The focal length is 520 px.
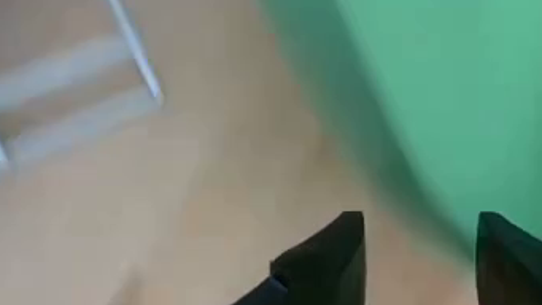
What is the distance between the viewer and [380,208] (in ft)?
0.90

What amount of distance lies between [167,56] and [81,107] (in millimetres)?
46

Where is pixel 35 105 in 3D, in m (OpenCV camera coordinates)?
(-0.106, -0.022, 0.255)

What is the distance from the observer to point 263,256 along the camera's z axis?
0.26m

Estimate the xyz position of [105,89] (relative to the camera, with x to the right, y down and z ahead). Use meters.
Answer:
(-0.077, -0.030, 0.260)

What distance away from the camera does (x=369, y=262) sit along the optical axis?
0.27 meters

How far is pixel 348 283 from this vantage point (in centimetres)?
8.0

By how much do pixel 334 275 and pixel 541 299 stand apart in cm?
2.9

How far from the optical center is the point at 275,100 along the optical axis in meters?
0.27

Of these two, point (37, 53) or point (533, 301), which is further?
point (37, 53)

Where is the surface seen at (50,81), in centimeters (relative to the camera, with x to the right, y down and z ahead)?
(-10.0, -3.3, 25.7)

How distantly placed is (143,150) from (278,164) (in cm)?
6.6

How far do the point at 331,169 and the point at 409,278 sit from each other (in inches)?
2.89

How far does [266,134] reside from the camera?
0.27 metres

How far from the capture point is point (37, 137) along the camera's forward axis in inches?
9.97

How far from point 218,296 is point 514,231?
7.48 inches

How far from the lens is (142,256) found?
254 millimetres

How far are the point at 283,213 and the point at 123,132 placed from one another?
0.09 meters

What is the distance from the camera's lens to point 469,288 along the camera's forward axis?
276mm

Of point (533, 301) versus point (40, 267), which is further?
point (40, 267)

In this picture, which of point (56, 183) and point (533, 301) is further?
point (56, 183)
